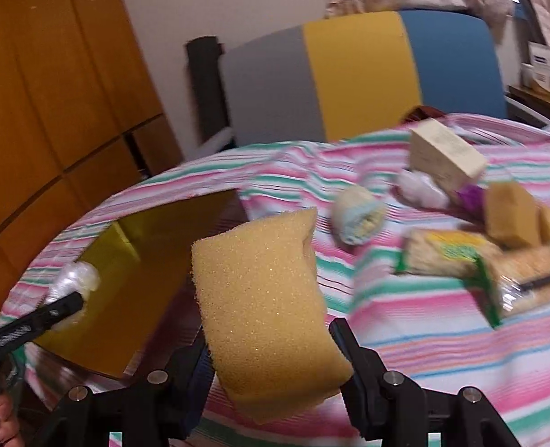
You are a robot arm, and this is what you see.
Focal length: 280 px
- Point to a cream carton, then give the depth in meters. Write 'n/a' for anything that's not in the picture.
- (445, 156), 0.26 m
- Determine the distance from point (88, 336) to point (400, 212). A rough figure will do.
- 0.42 m
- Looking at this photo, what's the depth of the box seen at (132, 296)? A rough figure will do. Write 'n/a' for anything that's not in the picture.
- 0.33 m
